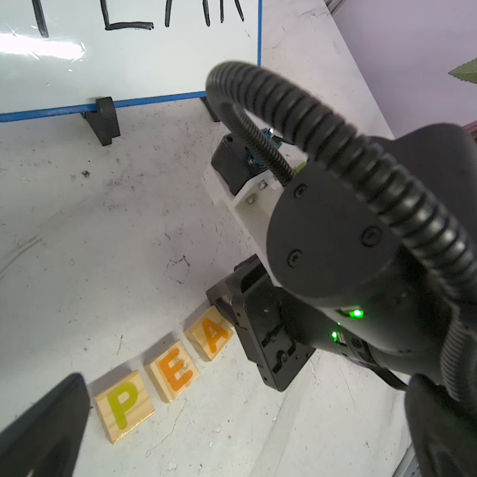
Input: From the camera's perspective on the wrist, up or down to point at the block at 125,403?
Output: down
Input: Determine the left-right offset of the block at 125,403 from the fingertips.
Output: left 8.4 cm
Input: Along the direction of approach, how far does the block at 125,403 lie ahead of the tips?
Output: 7.1 cm
